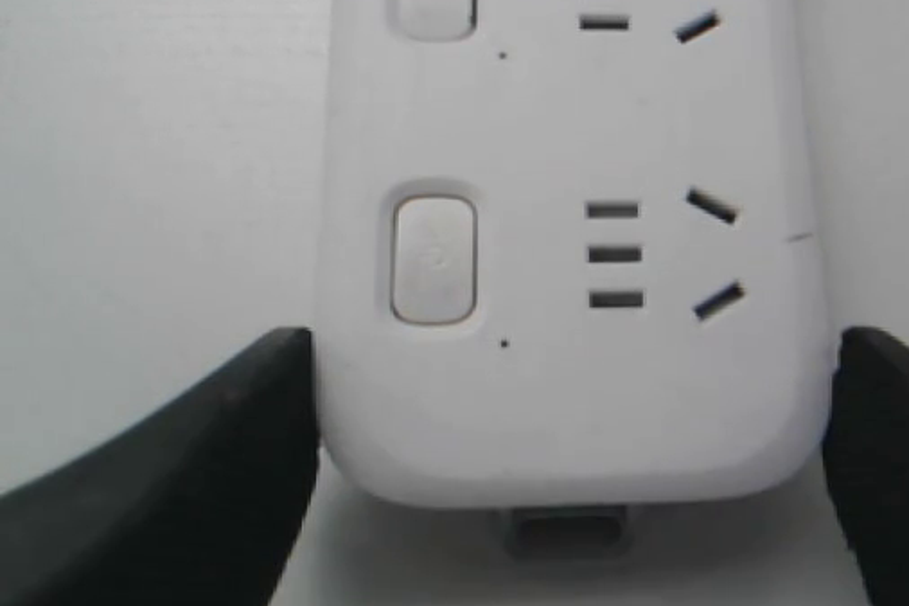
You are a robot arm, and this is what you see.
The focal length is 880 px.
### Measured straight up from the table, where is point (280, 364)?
approx. 3.9 cm

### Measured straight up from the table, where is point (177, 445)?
approx. 5.6 cm

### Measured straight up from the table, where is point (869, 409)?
approx. 4.0 cm

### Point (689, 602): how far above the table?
approx. 0.0 cm

